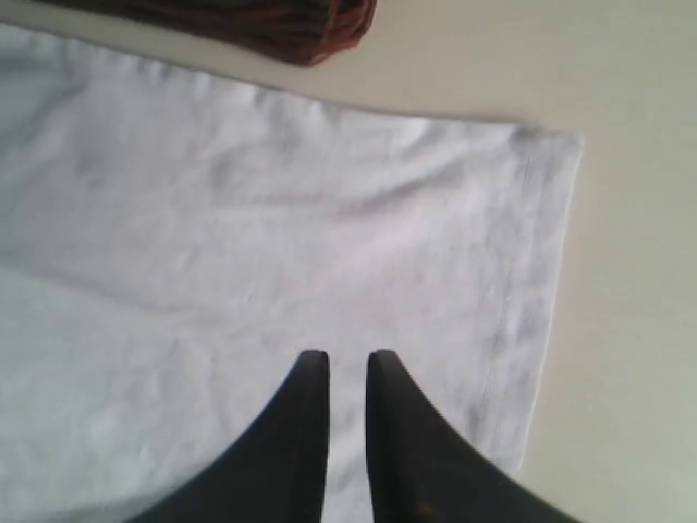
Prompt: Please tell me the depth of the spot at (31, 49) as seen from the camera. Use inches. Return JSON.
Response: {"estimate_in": 9.2}

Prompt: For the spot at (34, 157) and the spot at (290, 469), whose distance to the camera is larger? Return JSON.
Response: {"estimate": "spot at (34, 157)"}

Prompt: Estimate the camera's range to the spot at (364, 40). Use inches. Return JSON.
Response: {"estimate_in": 9.0}

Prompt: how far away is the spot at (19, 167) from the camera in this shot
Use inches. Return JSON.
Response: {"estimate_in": 9.1}

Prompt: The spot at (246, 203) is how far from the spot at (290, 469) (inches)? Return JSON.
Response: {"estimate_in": 6.6}

